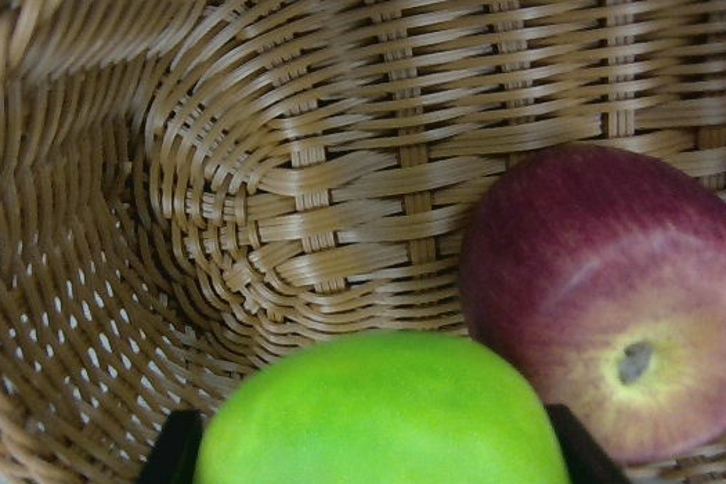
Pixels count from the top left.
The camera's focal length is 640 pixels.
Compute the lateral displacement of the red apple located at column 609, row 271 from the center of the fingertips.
My estimate is 5.3 centimetres to the right.
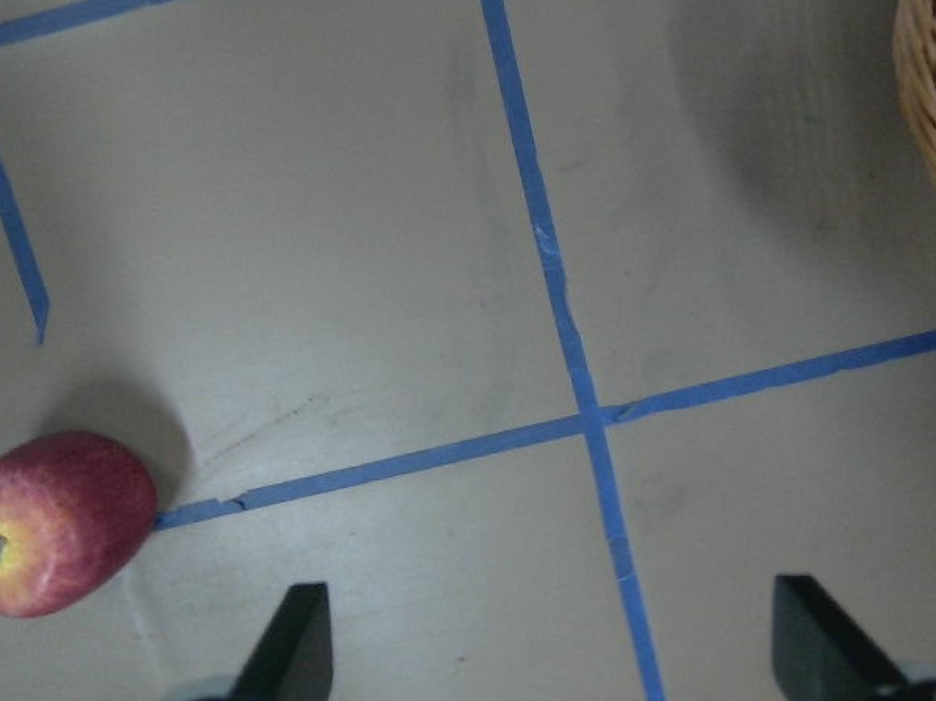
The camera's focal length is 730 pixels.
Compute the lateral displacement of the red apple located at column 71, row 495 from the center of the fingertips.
My estimate is 19.5 centimetres to the left.
